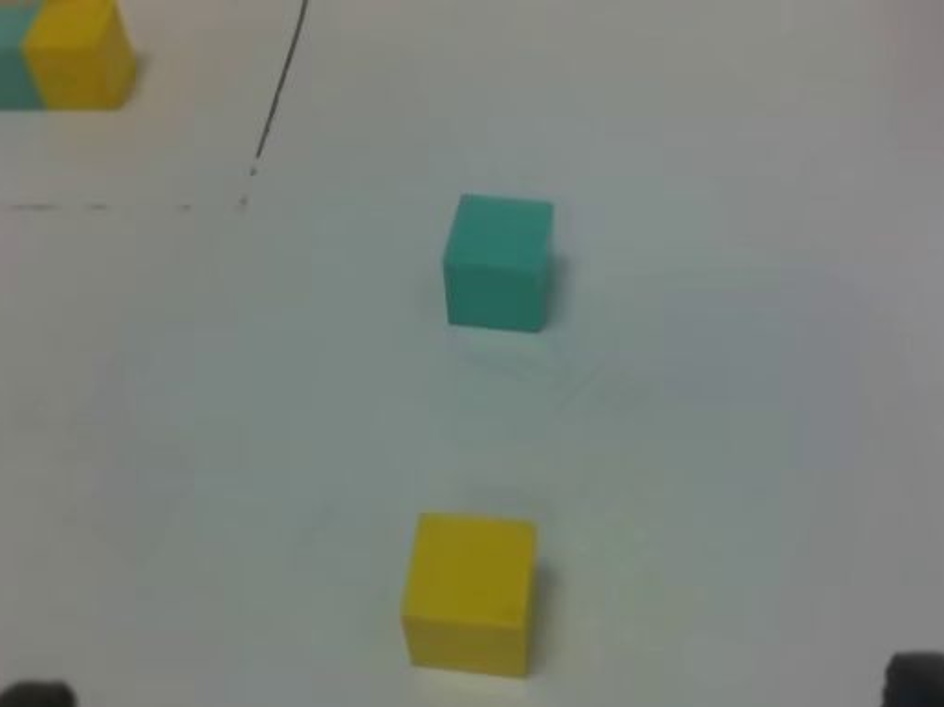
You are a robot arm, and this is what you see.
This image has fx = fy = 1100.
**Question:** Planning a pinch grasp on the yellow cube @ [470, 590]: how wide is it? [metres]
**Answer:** 0.037m

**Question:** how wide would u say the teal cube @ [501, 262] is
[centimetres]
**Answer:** 4.0cm

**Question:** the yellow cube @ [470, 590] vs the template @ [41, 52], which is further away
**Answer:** The template

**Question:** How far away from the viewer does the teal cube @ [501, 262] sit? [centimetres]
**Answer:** 40.5cm

